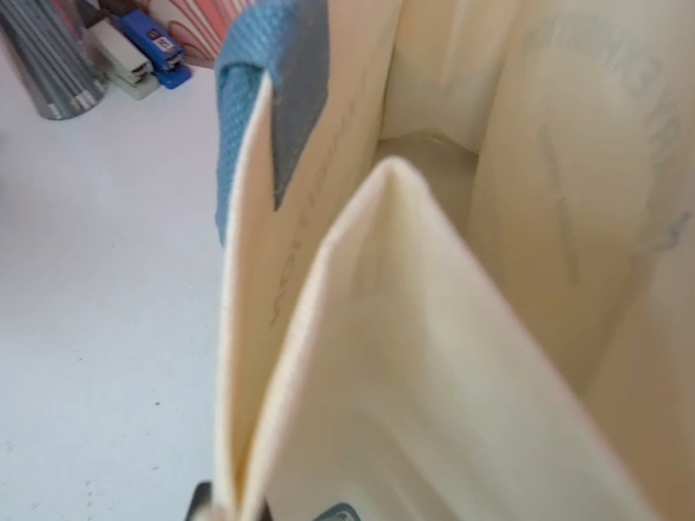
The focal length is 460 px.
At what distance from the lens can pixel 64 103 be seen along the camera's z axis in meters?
0.423

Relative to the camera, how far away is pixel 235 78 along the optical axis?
0.280 feet

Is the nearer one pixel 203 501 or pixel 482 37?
pixel 203 501

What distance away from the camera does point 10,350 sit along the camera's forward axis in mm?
295

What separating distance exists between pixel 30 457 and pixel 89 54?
0.369 metres

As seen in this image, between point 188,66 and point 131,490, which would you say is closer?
point 131,490

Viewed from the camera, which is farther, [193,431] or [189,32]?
[189,32]

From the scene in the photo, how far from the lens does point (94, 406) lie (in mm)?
281

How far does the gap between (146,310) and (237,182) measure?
28.1 centimetres

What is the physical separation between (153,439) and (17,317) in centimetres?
15.3

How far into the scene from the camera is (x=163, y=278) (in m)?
0.337

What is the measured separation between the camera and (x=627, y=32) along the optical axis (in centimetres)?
20.9

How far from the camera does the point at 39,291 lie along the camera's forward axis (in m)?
0.323

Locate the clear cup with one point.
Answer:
[62,72]

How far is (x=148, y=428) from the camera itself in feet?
0.911

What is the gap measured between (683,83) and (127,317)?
32.2 cm

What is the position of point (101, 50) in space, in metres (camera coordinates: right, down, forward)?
(-0.269, -0.217, 0.446)

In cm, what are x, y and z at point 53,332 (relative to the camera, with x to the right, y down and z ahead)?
(-22.3, 5.2, 30.6)
